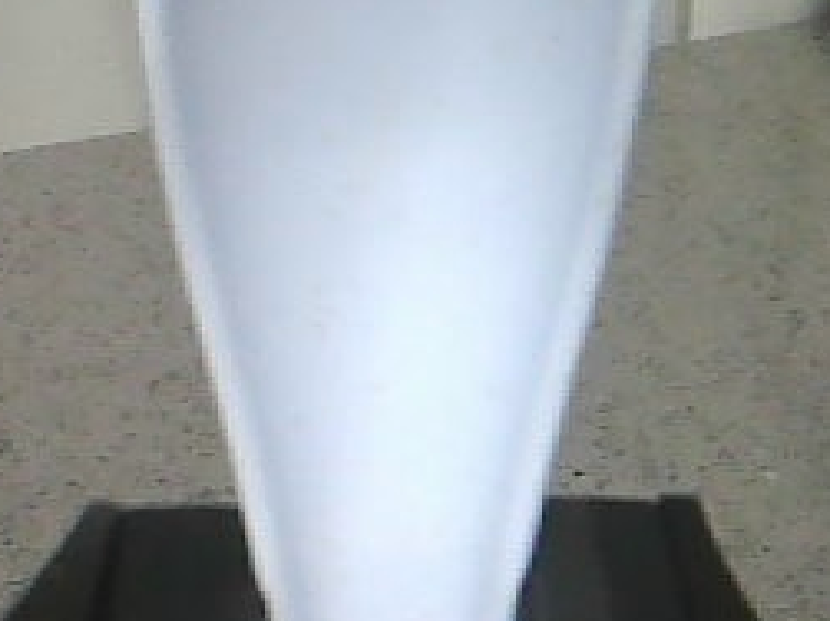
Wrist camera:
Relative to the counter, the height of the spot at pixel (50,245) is 0 cm.
